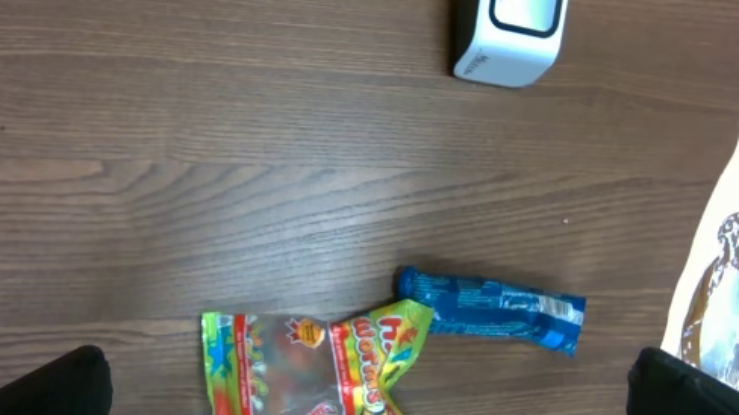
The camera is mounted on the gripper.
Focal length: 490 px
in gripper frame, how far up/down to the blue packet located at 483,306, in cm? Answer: down by 19.4 centimeters
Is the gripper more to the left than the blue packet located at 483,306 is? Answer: yes
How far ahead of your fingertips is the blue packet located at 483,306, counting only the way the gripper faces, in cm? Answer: 26.7 centimeters
